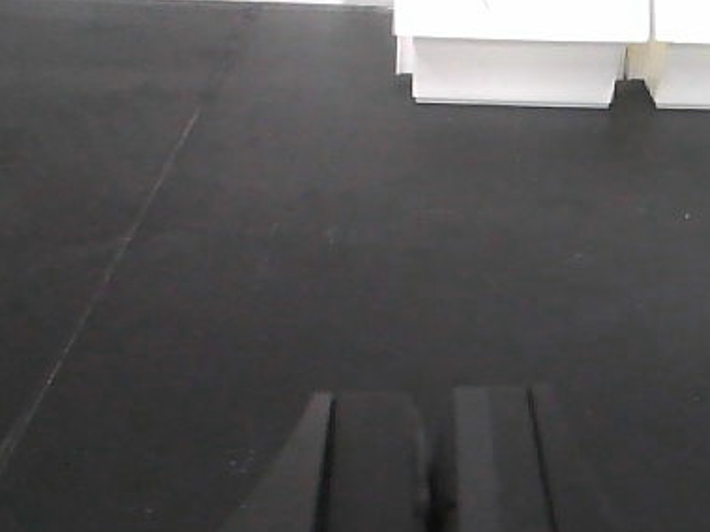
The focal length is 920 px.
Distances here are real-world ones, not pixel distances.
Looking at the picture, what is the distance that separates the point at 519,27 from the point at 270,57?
0.664 ft

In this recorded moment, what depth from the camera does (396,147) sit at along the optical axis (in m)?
0.538

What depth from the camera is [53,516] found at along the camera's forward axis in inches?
12.36

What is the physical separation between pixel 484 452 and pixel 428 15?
1.566ft

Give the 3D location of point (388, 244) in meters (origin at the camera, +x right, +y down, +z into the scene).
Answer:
(0.017, -0.010, 0.447)

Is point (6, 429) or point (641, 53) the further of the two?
point (641, 53)

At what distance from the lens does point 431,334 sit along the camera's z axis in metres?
0.388

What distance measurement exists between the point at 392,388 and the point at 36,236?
20.5 cm

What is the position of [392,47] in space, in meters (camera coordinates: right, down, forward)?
(0.028, -0.162, 0.684)

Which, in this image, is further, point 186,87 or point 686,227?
point 186,87

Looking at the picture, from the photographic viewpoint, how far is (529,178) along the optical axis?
0.502 metres

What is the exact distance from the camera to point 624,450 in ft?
1.080

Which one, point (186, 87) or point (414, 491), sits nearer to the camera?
point (414, 491)

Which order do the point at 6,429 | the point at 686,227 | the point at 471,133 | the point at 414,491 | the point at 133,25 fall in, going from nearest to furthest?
the point at 414,491 < the point at 6,429 < the point at 686,227 < the point at 471,133 < the point at 133,25

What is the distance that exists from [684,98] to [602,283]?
217 millimetres

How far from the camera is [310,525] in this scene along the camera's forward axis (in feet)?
0.287

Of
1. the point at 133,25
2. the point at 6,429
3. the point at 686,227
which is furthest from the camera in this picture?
the point at 133,25

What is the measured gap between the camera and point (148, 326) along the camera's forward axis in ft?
1.304

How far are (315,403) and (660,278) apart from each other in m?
0.341

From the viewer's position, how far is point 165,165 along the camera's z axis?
1.714ft

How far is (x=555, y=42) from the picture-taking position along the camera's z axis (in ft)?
1.798

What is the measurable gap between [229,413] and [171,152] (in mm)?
227

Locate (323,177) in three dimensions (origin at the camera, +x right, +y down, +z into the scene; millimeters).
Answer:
(-17, -49, 507)
